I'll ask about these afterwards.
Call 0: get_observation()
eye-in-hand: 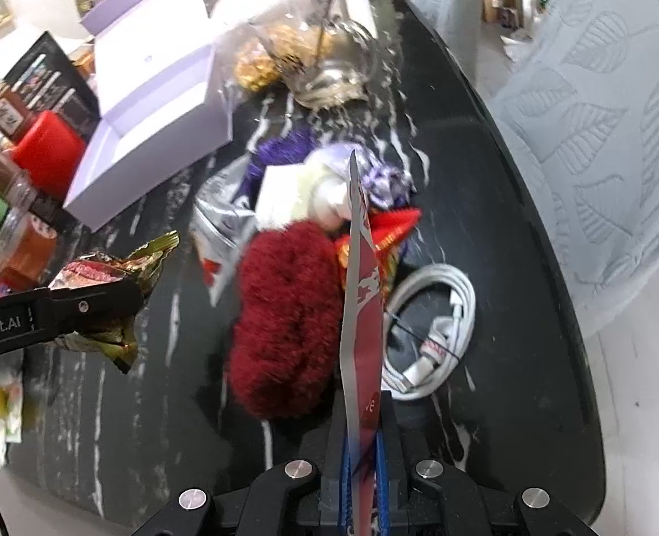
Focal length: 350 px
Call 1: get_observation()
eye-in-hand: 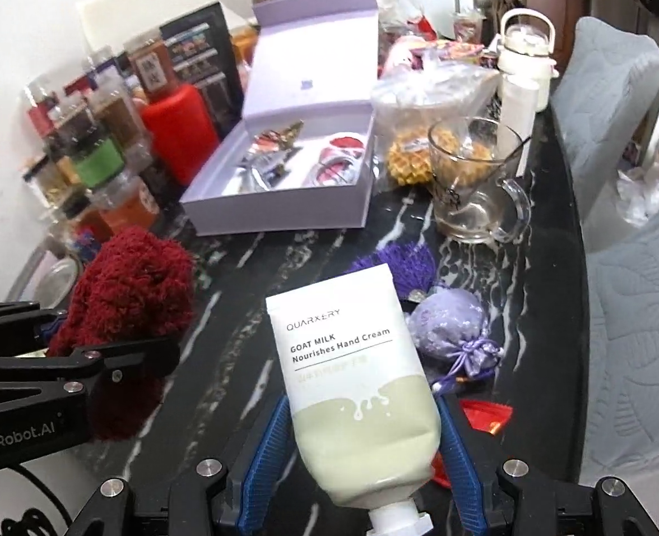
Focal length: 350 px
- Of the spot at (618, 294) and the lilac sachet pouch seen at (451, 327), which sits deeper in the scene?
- the spot at (618, 294)
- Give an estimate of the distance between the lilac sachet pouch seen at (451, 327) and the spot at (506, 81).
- 302mm
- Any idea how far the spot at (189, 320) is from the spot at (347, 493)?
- 105mm
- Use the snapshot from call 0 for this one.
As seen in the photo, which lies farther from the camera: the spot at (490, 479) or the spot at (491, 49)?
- the spot at (491, 49)
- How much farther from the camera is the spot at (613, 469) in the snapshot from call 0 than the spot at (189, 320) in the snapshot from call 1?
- 391mm
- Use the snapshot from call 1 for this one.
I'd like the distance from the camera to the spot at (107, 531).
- 46mm
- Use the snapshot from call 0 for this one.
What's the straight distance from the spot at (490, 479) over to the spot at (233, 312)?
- 192mm
